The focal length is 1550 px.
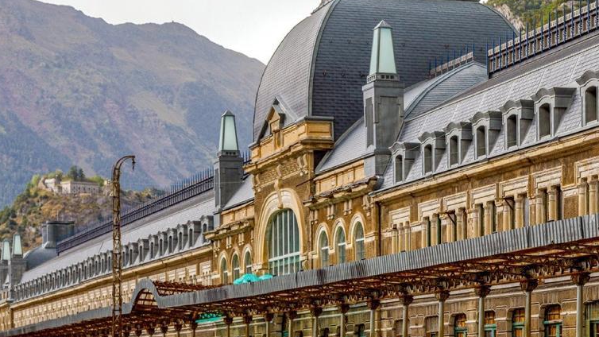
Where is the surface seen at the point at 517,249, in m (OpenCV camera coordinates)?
(5.67, 2.10, 40.28)

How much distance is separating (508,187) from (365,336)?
1529cm

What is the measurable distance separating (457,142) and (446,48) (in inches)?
766

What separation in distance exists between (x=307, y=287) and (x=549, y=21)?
52.3 feet

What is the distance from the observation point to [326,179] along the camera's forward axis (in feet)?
241

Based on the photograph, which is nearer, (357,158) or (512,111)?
(512,111)

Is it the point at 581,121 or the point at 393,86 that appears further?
the point at 393,86

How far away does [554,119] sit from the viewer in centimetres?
5259

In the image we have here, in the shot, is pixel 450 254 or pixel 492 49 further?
pixel 492 49

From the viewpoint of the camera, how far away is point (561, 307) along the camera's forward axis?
172ft

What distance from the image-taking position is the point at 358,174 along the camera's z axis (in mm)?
69894

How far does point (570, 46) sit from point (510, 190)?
6409mm

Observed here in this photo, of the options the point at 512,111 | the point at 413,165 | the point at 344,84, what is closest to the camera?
the point at 512,111

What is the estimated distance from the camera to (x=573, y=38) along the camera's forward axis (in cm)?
5902

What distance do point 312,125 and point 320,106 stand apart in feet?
5.00

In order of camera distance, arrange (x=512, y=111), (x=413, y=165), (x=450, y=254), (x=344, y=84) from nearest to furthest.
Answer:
(x=450, y=254)
(x=512, y=111)
(x=413, y=165)
(x=344, y=84)

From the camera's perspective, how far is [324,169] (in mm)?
73434

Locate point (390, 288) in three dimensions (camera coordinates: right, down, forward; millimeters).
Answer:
(3126, 4137, 53335)

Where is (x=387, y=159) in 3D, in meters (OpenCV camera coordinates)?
(3.88, -0.40, 68.54)

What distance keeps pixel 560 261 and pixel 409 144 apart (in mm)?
23489

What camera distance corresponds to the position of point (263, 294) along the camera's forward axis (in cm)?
5928

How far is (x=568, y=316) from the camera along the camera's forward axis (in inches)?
2025

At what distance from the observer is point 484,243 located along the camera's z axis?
4192 centimetres
